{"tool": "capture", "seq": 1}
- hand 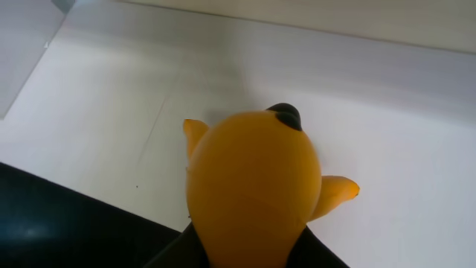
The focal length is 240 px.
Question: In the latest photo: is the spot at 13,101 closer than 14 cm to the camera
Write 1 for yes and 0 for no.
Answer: 0

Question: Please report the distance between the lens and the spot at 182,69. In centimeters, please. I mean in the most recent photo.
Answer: Roughly 22.6 cm

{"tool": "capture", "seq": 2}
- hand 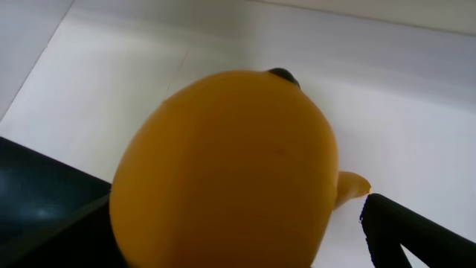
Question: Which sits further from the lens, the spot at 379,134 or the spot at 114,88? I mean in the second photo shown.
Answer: The spot at 114,88

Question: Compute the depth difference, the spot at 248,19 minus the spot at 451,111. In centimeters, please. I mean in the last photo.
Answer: Roughly 5.2 cm

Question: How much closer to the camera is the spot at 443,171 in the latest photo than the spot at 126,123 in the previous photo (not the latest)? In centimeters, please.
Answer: 5.7 cm

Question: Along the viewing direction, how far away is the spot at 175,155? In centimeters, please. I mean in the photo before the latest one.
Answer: Roughly 20.0 cm

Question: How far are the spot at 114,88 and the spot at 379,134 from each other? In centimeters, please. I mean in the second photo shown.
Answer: Roughly 22.8 cm

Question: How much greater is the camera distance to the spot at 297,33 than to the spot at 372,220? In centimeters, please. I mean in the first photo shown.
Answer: Roughly 5.7 cm

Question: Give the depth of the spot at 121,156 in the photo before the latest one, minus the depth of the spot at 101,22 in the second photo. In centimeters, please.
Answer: -4.7 cm

